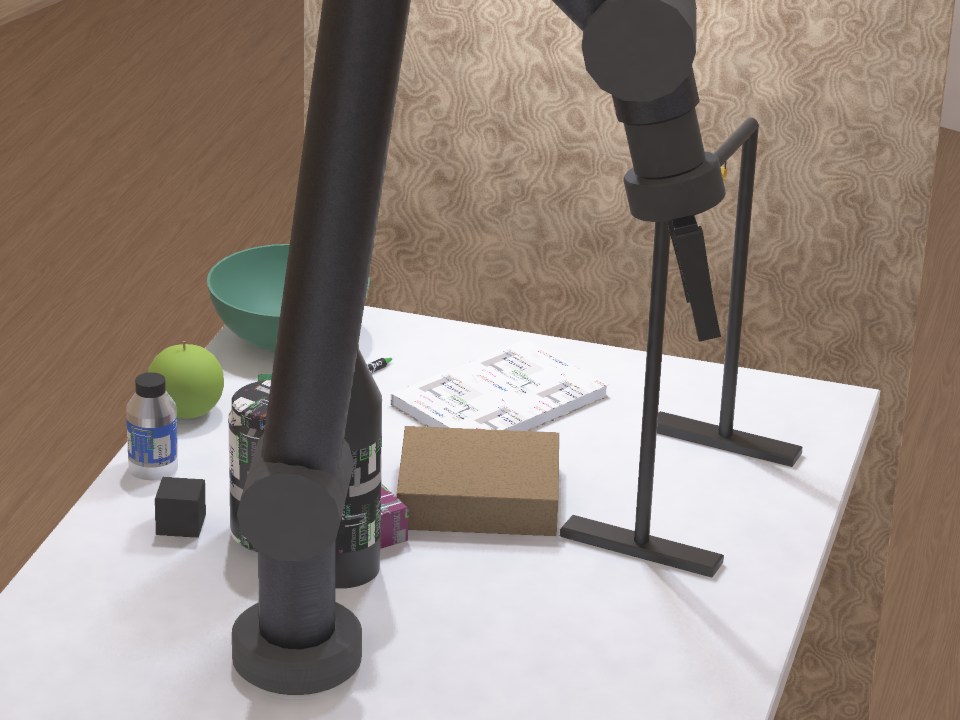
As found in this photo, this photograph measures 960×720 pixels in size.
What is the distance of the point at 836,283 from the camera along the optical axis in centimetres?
309.0

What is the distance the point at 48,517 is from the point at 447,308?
103.1cm

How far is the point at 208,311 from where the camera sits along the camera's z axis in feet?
15.21

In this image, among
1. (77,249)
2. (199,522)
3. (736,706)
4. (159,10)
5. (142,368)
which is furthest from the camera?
(159,10)

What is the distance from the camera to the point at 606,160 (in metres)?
3.10

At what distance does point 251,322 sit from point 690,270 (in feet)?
2.75

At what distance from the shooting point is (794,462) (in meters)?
2.76

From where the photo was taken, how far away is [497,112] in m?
3.12

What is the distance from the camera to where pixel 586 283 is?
10.447 ft

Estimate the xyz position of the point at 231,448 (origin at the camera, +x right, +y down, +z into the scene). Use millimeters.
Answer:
(-237, 84, 2551)

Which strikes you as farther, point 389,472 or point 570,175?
point 570,175

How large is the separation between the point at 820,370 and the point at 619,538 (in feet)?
2.04

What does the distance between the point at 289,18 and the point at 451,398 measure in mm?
3158

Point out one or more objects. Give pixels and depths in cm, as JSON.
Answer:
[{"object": "book", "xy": [501, 391], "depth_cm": 285.3}, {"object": "bottle", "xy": [151, 429], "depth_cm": 267.3}]

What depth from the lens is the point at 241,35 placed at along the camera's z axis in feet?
18.94

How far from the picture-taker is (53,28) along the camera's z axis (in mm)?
5777

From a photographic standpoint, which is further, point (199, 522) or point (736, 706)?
point (199, 522)

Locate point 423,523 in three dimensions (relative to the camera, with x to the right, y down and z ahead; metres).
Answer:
(-0.055, 0.160, 2.627)
